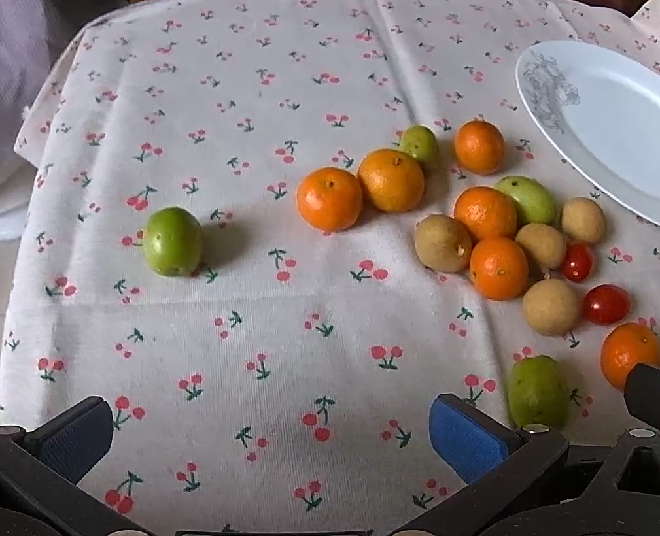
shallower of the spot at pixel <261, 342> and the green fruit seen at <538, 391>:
The green fruit seen at <538, 391>.
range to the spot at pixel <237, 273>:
0.235 m.
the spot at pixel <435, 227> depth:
0.225 m.
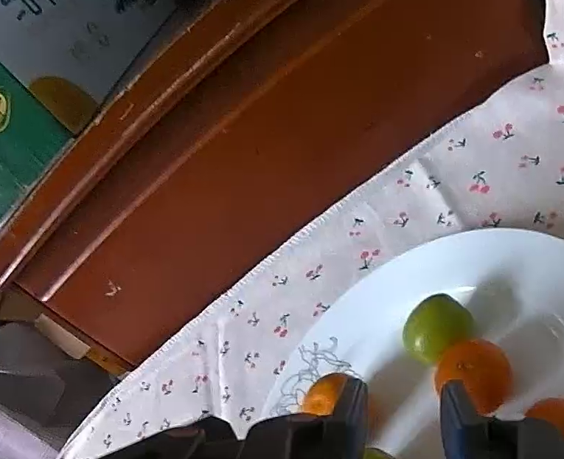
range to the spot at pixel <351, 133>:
0.363 m.
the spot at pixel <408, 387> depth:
0.248 m.
